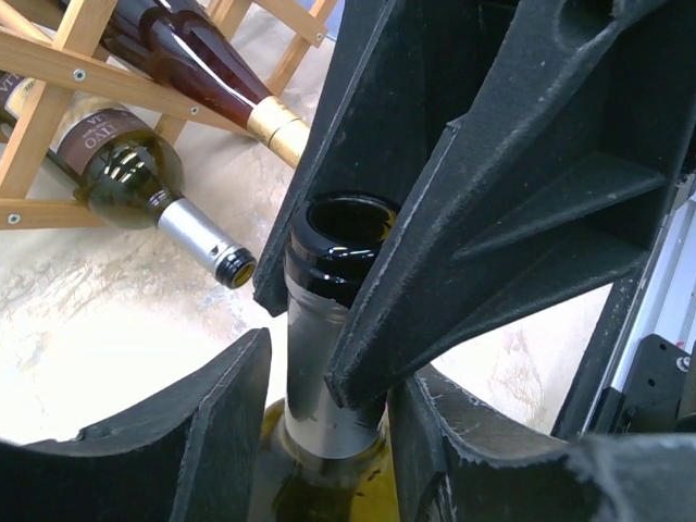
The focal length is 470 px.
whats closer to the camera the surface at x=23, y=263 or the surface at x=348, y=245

surface at x=348, y=245

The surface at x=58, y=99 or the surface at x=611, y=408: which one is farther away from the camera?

surface at x=611, y=408

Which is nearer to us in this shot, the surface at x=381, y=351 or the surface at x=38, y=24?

surface at x=381, y=351

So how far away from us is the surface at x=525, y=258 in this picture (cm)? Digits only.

10.4

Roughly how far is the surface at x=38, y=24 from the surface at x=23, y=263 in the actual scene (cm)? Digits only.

18.6

